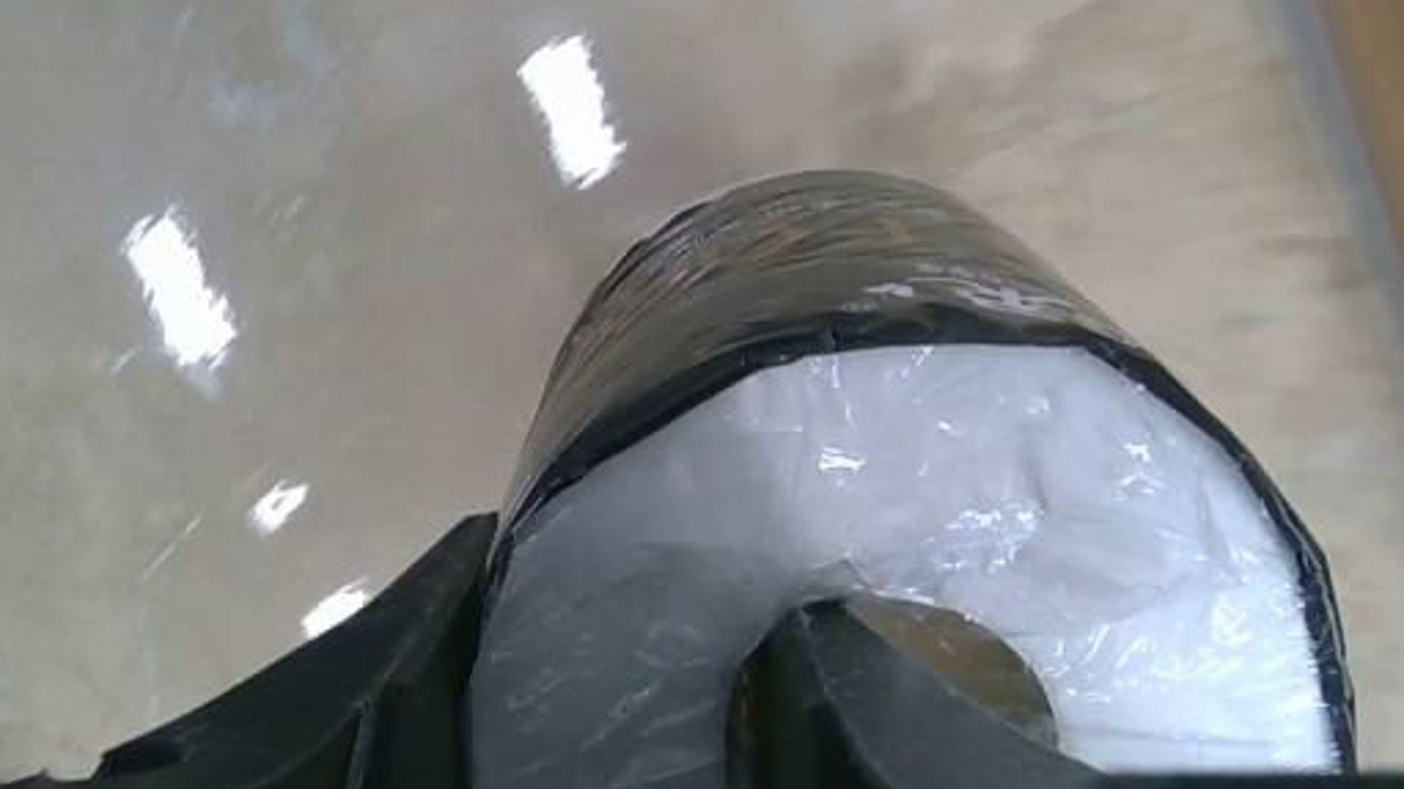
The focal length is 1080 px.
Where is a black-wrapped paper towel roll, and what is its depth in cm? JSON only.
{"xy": [825, 391], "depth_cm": 10.0}
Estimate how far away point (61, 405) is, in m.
0.270
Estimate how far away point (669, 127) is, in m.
0.294
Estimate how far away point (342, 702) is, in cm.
8.5
